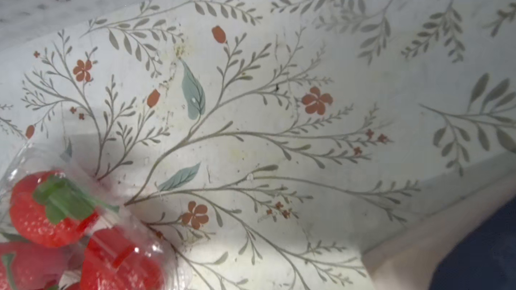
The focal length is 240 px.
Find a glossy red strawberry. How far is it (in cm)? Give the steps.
Pixel: (52, 211)
Edge pixels: (27, 239), (71, 182)
Apparent span = sqrt((71 - 27)**2 + (239 - 182)**2) = 72 px
Actual span ~ 3.4 cm
Depth = focal length * actual span / apparent span = 240 * 3.4 / 72 = 11.3 cm
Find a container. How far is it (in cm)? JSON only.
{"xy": [38, 245], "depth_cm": 12.0}
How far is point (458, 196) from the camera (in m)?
0.12
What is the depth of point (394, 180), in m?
0.13
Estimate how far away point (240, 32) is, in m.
0.13
